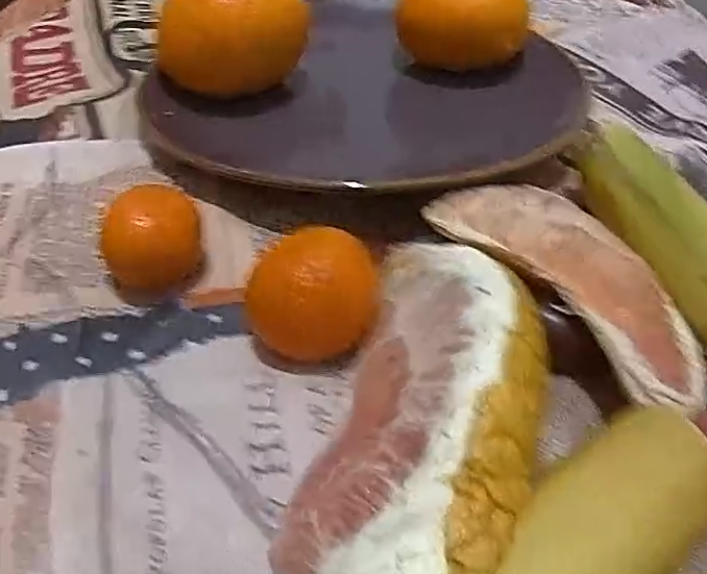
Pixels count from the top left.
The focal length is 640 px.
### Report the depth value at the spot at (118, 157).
0.242 m

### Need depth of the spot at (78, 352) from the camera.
0.173 m

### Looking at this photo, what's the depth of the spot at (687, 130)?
0.278 m

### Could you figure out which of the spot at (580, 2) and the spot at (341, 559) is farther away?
the spot at (580, 2)

